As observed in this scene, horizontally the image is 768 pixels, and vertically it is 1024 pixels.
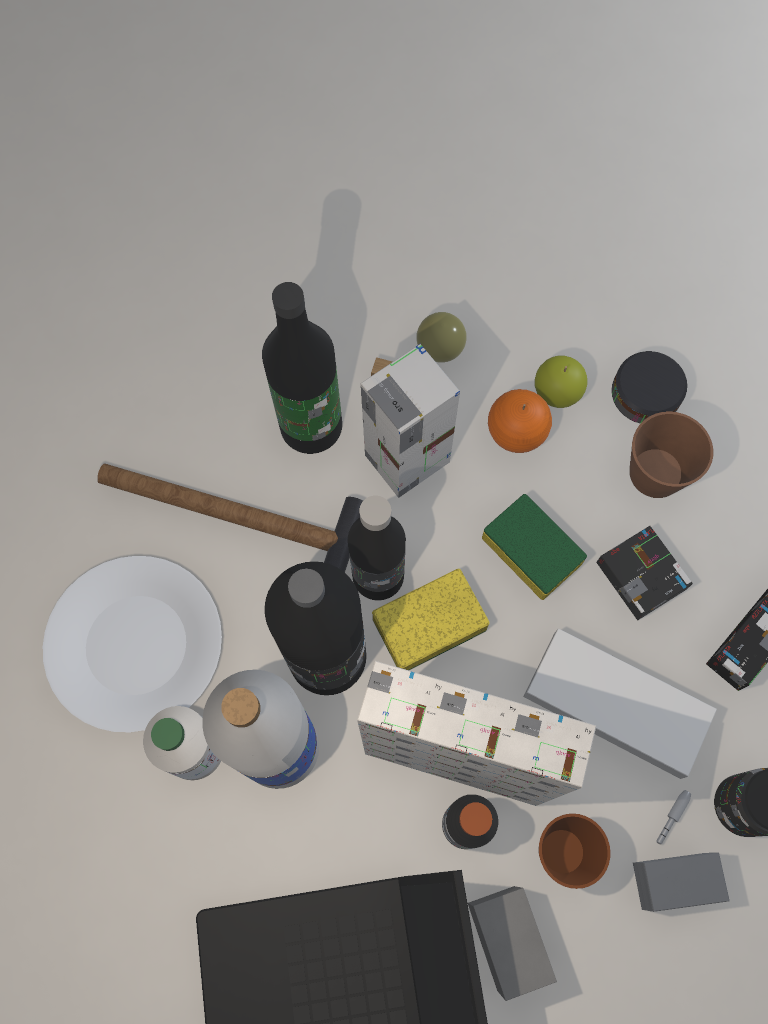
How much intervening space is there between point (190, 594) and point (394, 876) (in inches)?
14.96

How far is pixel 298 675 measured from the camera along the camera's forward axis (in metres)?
1.069

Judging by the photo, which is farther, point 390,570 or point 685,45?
point 685,45

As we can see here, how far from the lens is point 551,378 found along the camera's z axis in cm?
121.2

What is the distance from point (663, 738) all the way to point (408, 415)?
0.438 metres

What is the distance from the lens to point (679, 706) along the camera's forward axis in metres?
1.110

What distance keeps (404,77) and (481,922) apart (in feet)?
3.551

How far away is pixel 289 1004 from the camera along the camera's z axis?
3.402 feet

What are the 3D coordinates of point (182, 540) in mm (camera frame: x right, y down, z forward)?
(-236, 33, 1207)

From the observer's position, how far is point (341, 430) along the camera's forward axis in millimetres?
1250

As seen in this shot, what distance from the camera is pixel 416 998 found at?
1036 mm

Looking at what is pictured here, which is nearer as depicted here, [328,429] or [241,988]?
[241,988]

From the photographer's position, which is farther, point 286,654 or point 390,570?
point 390,570

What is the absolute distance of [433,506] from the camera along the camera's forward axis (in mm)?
1219

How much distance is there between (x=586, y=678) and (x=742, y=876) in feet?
0.847

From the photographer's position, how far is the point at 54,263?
132.9 centimetres

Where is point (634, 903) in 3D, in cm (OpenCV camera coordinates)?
(26.1, 40.8, 107.7)
